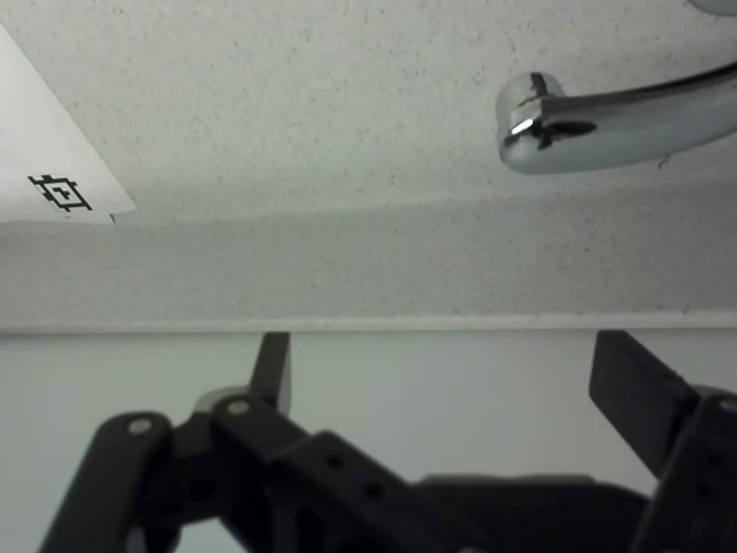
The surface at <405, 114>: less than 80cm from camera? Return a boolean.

true

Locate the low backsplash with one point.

<328, 261>

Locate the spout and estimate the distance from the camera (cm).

<650, 134>, 17.7cm

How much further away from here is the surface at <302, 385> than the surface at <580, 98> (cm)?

by 16.2cm

